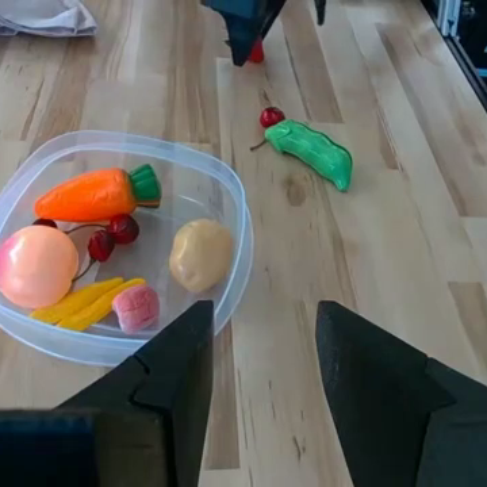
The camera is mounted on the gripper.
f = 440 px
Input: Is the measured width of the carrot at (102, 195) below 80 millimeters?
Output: yes
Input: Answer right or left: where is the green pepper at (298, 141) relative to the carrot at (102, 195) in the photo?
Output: right
